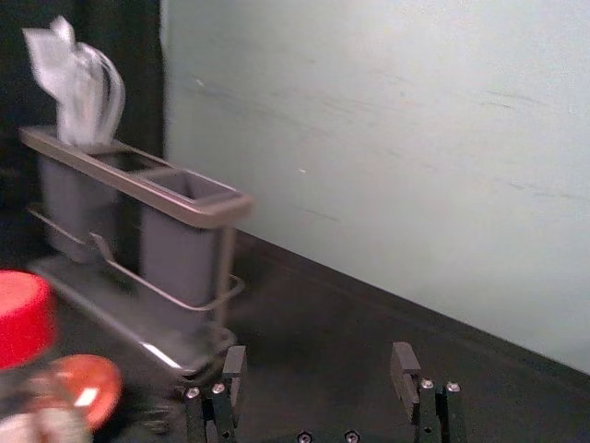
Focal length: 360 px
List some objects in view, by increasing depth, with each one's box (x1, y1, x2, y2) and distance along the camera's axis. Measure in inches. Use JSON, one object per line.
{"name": "orange round object", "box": [54, 354, 123, 431], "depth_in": 10.3}
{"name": "gray utensil holder", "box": [140, 170, 236, 332], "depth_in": 10.9}
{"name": "gray utensil holder", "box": [38, 156, 117, 263], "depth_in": 13.1}

